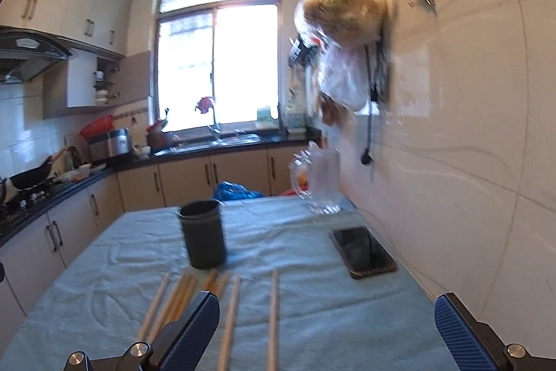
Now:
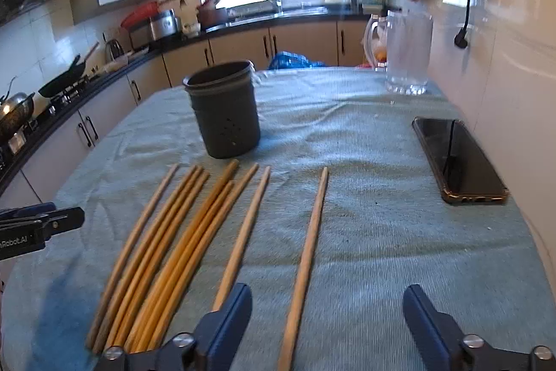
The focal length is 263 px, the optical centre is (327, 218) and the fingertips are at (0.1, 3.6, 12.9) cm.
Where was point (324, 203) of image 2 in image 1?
[278, 290]
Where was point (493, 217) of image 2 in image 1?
[387, 280]
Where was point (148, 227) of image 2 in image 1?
[160, 311]
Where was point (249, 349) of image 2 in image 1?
[247, 366]
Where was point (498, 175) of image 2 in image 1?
[390, 255]
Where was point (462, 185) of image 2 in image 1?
[364, 266]
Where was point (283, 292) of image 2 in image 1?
[263, 336]
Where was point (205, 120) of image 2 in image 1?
[192, 241]
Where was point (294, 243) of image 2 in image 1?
[264, 312]
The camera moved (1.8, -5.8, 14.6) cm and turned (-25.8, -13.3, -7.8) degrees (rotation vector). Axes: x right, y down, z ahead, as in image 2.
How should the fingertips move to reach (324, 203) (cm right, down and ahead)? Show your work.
Match in image 1: (278, 290)
Lens distortion: too large to triangulate
Depth by eye ≈ 23.8 cm
Right of the camera = (x − centre x) × depth / focal length = (324 − 327) × 23.8 / 263 = -0.3 cm
Down from the camera = (y − centre y) × depth / focal length = (203 − 218) × 23.8 / 263 = -1.4 cm
Offset = (right, down, depth) − fingertips = (-0.3, -1.4, 23.8) − (0.1, 3.6, 12.9) = (-0.4, -5.0, 10.9) cm
Between the fingers? no
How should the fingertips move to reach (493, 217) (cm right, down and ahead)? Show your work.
Match in image 1: (387, 280)
Lens distortion: too large to triangulate
Depth by eye ≈ 21.8 cm
Right of the camera ≈ 16.1 cm
Down from the camera ≈ -0.1 cm
Offset = (right, down, depth) − fingertips = (16.1, -0.1, 21.8) − (0.1, 3.6, 12.9) = (16.0, -3.7, 8.9) cm
Between the fingers? no
